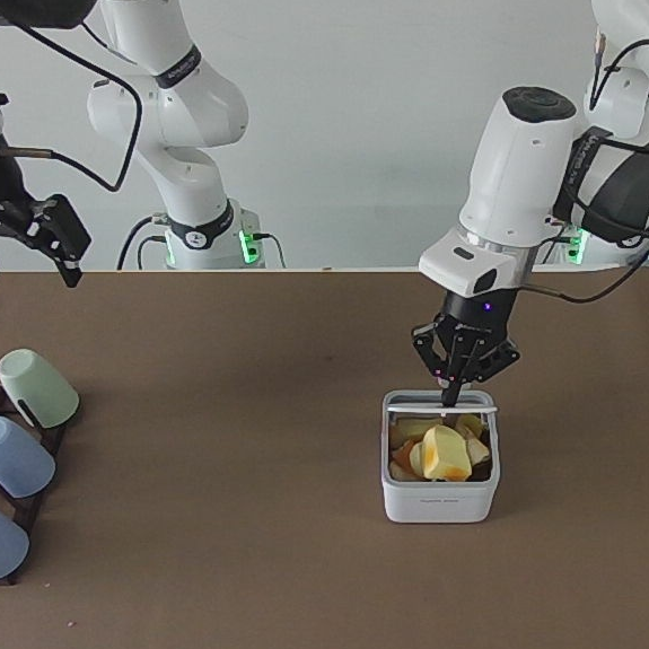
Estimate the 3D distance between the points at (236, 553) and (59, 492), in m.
0.275
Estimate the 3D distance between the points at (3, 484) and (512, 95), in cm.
79.2
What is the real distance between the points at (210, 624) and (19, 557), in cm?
26.4
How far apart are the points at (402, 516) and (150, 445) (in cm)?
39.7
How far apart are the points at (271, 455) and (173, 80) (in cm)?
58.3
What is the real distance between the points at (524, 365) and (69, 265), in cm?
68.6
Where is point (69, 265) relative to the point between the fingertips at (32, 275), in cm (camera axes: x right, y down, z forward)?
5.3, -0.5, -3.0
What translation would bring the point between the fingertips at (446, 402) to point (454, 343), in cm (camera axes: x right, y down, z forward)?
0.6, -6.5, -7.5
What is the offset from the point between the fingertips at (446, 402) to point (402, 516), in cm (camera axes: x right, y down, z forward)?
-5.6, 15.2, 8.9
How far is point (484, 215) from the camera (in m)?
0.665
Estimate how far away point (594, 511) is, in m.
0.972
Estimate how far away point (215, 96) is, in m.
1.083
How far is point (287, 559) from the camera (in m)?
0.922
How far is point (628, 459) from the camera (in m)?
1.023
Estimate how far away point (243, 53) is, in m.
1.545
